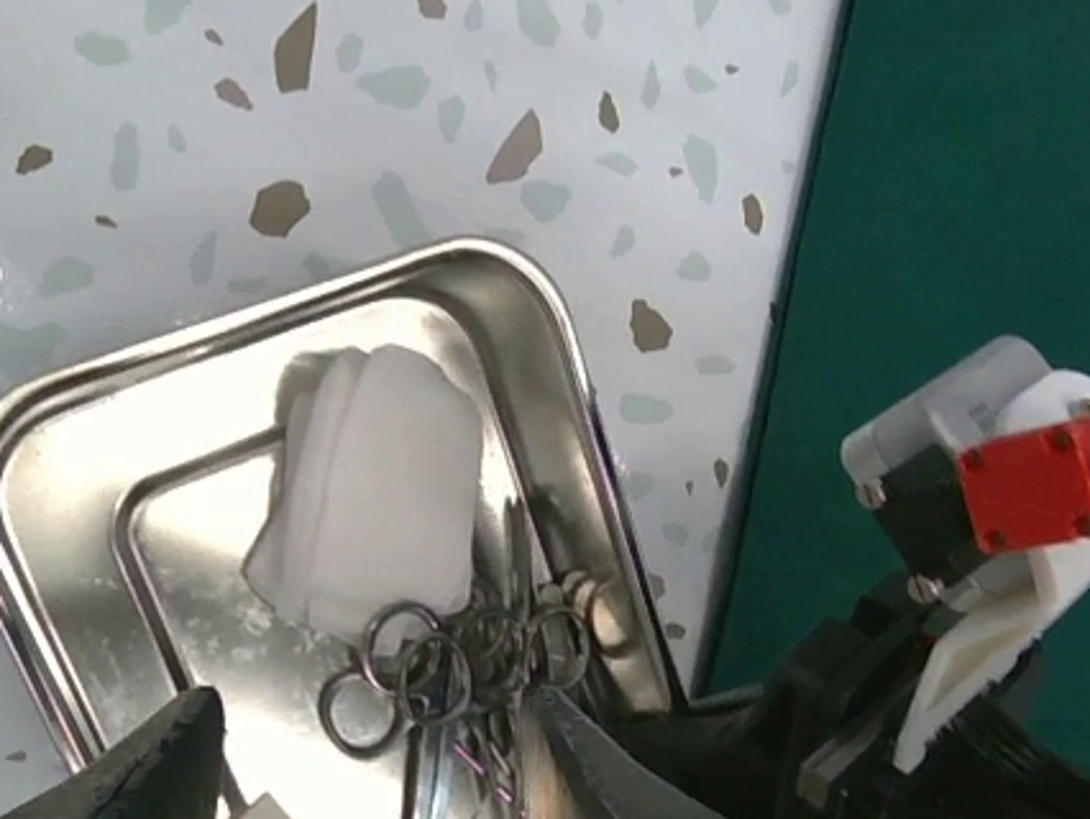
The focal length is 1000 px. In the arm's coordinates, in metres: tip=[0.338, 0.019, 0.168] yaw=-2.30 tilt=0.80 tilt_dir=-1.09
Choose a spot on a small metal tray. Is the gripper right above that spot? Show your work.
Small metal tray: at (113, 482)
Spot straight below the gripper: (215, 570)
Offset right in the picture ~ -0.028 m
Offset up in the picture ~ 0.025 m
Picture right, in the arm's axes = (cos(yaw), sin(yaw)) = (cos(-2.30), sin(-2.30)) = (-0.666, -0.746)
Picture up, in the arm's axes = (-sin(yaw), cos(yaw)) = (0.746, -0.666)
Move = offset right * picture right + offset up * picture up = -0.028 * (-0.666, -0.746) + 0.025 * (0.746, -0.666) = (0.037, 0.004) m
Goal = tip + move = (0.338, 0.019) + (0.037, 0.004) = (0.375, 0.023) m
Length of the move = sqrt(0.037**2 + 0.004**2) = 0.037 m
Lined up (within 0.02 m)? 0.037 >= 0.02, so no
